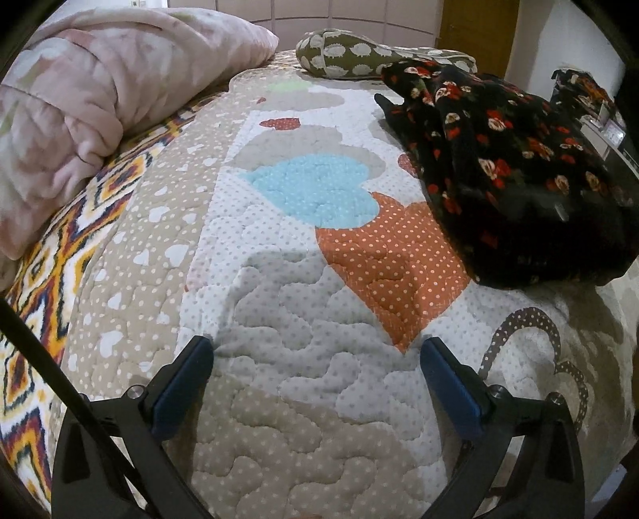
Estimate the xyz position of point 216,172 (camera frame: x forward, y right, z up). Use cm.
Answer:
(17.1, -8.0, 7.4)

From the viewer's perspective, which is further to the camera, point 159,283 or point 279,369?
point 159,283

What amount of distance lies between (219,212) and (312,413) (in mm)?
127

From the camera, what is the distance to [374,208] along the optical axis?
0.152 metres

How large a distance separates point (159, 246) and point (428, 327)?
0.159 meters

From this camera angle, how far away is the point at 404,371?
95 mm

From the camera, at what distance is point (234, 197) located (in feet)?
0.506

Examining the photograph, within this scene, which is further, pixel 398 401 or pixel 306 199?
pixel 306 199

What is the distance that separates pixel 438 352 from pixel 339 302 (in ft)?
0.166

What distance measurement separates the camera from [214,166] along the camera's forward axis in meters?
0.177

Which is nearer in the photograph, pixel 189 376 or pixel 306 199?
pixel 189 376

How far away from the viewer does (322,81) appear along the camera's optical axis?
1.195ft

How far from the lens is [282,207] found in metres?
0.149

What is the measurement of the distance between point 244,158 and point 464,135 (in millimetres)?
167

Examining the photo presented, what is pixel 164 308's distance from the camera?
0.107 meters

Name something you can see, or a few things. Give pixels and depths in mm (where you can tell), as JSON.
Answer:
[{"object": "quilted bedspread", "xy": [304, 319], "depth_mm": 108}, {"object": "patterned blanket", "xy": [48, 280]}, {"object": "pink duvet", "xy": [100, 100]}, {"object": "green hedgehog-print pillow", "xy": [360, 60], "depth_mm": 329}]

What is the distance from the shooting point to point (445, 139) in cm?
14.0

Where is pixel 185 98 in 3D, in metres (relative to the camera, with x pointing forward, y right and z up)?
(0.308, -0.231, 0.296)
